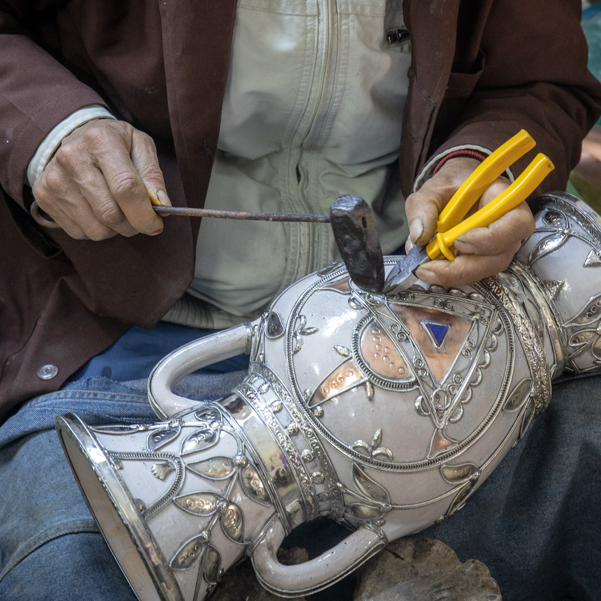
- Length of the yellow plier grip at (492, 206) (longest side)? Answer in inches. Number only.
= 3.8
- Roughly how far is the yellow plier grip at (492, 206) from the yellow-handled pliers at (468, 201) in the actual scene? Answer in inches. Number only.
= 0.9
